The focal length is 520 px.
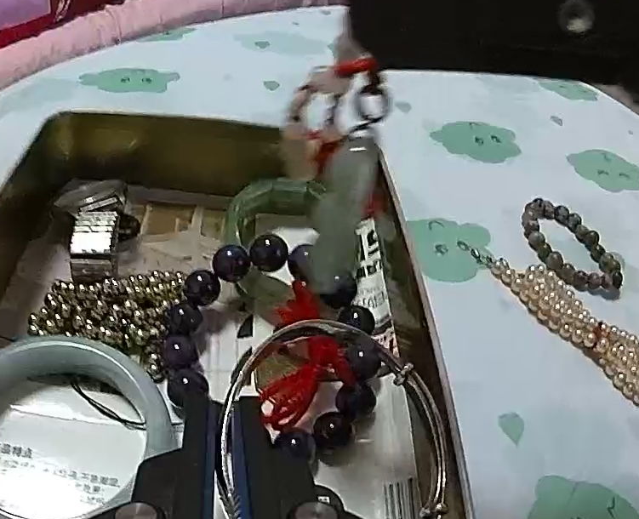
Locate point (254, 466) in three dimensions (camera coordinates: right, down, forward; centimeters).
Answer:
(-1.1, 3.8, 9.1)

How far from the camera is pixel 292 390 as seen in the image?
0.165 metres

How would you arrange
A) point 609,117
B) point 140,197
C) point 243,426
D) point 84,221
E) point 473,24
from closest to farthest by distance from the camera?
point 473,24, point 243,426, point 84,221, point 140,197, point 609,117

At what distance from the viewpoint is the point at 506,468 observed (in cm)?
17.8

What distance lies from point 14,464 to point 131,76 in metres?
0.272

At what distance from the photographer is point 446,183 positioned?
29.9 cm

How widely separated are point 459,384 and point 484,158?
0.175m

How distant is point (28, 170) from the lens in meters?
0.188

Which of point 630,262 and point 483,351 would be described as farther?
point 630,262

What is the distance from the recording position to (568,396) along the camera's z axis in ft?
0.674

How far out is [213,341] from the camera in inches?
7.51

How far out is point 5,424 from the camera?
0.470 ft

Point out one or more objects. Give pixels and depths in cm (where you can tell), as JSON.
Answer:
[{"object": "pale bangle", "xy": [59, 440]}, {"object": "metal watch band", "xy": [93, 236]}, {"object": "pearl strand", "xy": [585, 333]}, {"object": "grey bead bracelet", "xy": [571, 246]}, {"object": "bench", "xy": [594, 457], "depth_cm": 18.5}, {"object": "gold bead strand", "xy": [110, 308]}]

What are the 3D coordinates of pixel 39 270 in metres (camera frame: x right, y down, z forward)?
(-0.115, 0.004, 0.195)

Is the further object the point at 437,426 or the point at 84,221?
the point at 84,221

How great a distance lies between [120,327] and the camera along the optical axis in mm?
172

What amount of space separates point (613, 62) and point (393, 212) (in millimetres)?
145

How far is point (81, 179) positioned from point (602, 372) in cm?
26.7
